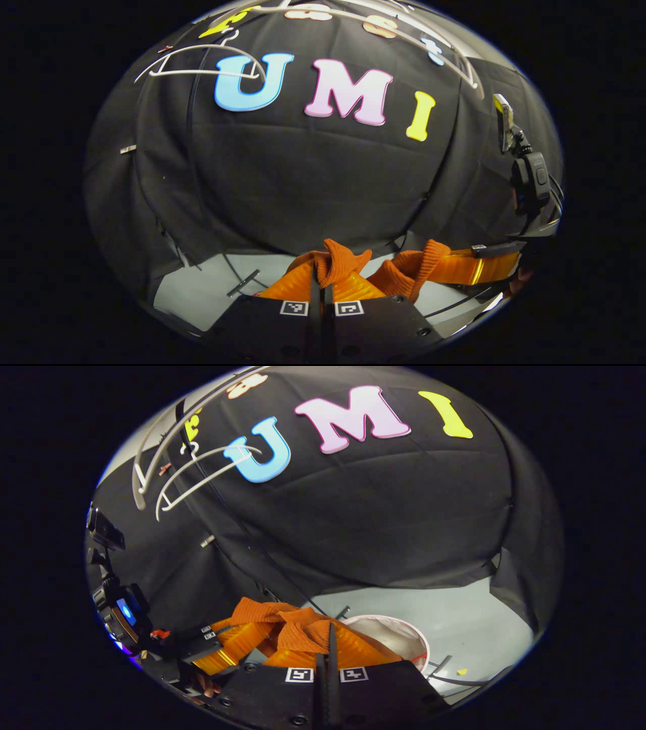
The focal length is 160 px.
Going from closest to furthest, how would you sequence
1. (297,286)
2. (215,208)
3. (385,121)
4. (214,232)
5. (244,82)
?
(297,286), (244,82), (385,121), (215,208), (214,232)

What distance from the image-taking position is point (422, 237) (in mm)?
965

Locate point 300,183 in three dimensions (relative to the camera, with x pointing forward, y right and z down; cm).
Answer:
(68.5, -9.1, -1.2)

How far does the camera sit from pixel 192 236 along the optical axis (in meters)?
0.765

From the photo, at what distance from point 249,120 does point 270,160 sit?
20.6 cm

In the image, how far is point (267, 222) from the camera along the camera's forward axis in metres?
0.778

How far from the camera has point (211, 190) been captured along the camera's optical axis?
0.641 meters

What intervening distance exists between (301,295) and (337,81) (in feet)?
2.211

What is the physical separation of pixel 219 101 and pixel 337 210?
77.8cm

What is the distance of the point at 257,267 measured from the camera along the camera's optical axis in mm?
945

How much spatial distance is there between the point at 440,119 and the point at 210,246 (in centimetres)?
172.9

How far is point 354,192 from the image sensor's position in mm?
759

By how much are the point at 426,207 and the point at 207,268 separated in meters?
1.678

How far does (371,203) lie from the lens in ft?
2.667

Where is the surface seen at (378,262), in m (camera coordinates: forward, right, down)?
(1.070, 0.435, 0.672)

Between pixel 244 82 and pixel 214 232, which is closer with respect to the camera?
pixel 244 82

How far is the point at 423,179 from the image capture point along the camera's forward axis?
829 millimetres

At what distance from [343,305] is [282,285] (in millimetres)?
44

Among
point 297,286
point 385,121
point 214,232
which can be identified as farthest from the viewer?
point 214,232

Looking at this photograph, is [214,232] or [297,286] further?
[214,232]

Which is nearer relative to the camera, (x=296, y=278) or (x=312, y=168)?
(x=296, y=278)

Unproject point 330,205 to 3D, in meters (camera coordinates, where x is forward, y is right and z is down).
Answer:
(0.771, 0.041, 0.108)

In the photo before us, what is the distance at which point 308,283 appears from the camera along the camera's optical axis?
8.9 cm
